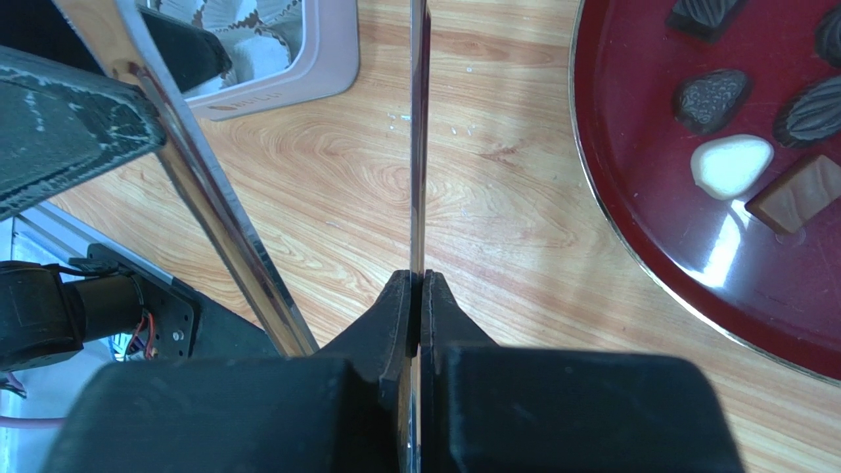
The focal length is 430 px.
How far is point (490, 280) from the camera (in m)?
0.281
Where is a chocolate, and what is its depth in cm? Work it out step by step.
Location: (804, 189)
Edges: (782, 174), (815, 215)
Apparent size = √((815 - 782)² + (215 - 174)²) = 53 px
True size ≈ 2.2 cm
Distance = focal length × true size / apparent size = 430 × 2.2 / 53 = 17.8 cm
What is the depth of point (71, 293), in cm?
39.9
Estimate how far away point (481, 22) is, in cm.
27.1
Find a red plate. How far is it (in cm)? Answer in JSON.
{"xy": [754, 278], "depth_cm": 21.3}
